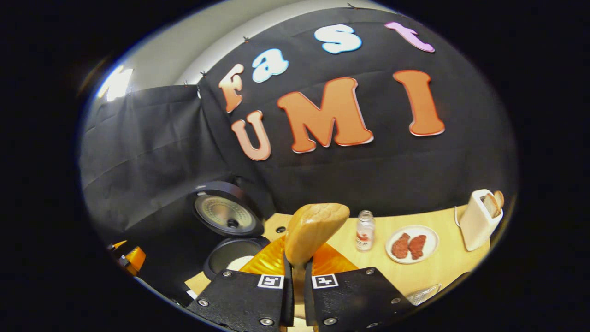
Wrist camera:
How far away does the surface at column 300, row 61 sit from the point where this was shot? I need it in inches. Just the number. 20.3
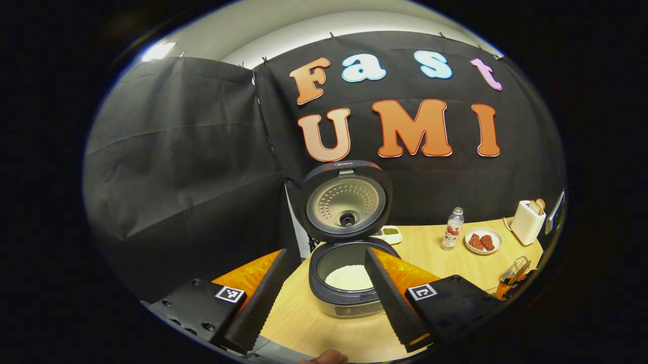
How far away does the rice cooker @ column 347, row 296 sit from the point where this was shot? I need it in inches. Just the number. 9.7
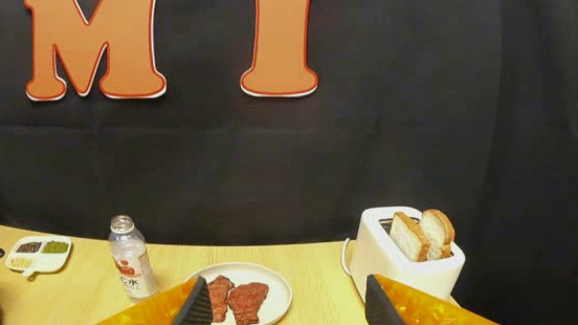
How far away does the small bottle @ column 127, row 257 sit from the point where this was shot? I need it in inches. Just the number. 19.3
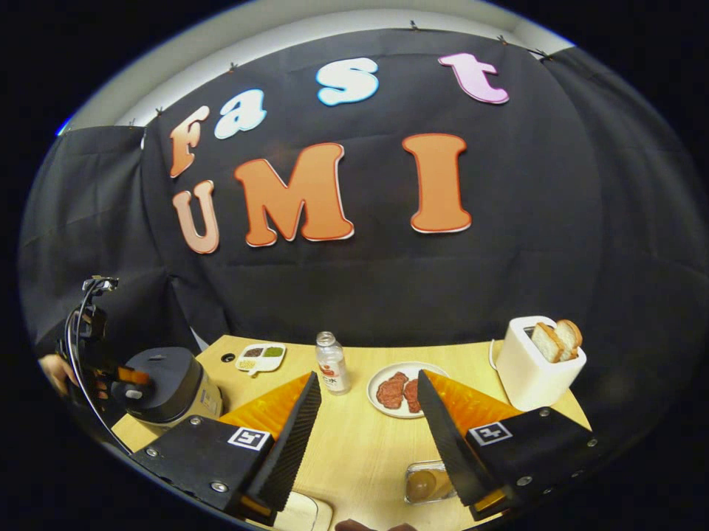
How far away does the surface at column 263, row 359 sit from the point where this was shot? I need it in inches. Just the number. 26.1
